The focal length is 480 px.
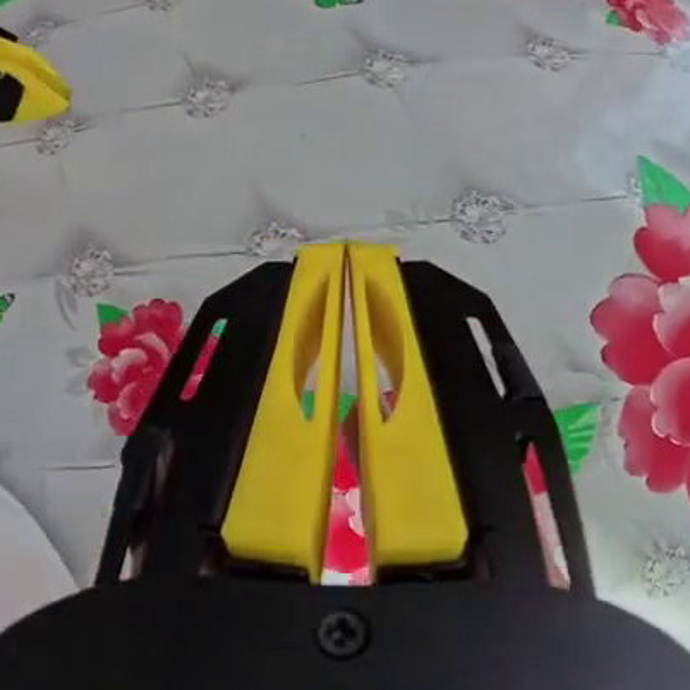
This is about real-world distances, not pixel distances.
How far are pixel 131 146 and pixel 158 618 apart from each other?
1.129ft

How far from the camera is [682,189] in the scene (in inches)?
11.61

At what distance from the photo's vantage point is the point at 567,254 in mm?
291

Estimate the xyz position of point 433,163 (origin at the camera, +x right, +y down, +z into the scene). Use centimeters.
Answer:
(6.1, -11.9, 30.3)

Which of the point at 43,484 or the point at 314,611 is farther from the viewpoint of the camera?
the point at 43,484

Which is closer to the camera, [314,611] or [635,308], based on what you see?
[314,611]

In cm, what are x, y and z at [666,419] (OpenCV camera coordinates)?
(20.7, 5.5, 27.4)

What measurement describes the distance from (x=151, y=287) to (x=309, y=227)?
0.111 meters

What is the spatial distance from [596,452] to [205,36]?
418 millimetres

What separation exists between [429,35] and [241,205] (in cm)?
20.2

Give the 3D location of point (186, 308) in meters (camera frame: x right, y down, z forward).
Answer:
(-0.101, -0.022, 0.294)

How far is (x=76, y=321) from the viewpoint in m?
0.294

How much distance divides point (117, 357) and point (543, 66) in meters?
0.377

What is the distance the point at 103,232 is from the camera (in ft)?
0.995

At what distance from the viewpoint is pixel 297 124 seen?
310 mm

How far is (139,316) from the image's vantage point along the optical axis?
0.966 ft

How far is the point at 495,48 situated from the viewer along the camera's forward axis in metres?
0.316

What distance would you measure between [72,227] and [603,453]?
1.270 feet

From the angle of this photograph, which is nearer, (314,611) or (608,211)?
(314,611)

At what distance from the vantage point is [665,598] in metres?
0.259

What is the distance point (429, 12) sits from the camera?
0.322m
